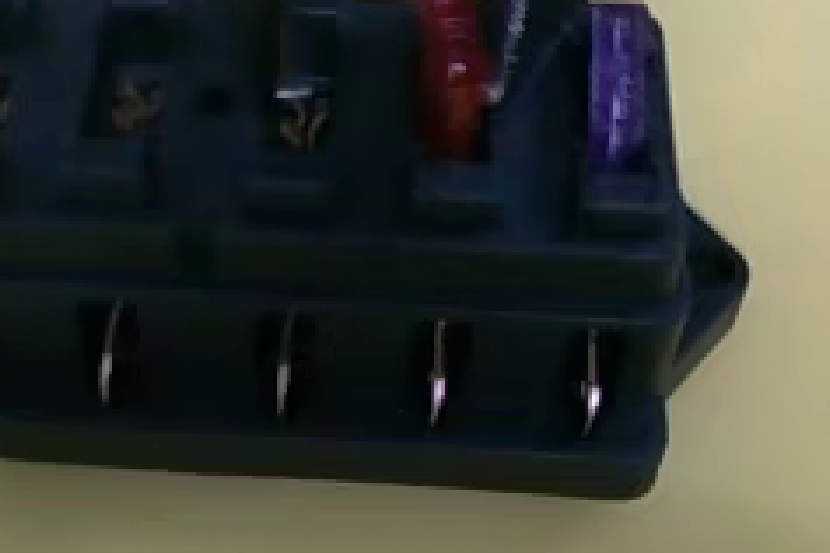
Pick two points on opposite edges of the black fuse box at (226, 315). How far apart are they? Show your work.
True size ≈ 3.8 cm
Edge pixels: (217, 469), (242, 74)
Size in the image = sqrt((242 - 217)^2 + (469 - 74)^2) = 396 px
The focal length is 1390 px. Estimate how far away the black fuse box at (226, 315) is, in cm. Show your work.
Distance from the camera = focal length * true size / size in the image = 1390 * 3.8 / 396 = 13.3 cm
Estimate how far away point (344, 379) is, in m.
0.131
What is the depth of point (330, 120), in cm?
12.7
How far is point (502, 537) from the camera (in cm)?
13.5
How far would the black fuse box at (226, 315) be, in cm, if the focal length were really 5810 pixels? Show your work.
Distance from the camera = focal length * true size / size in the image = 5810 * 3.8 / 396 = 55.8 cm
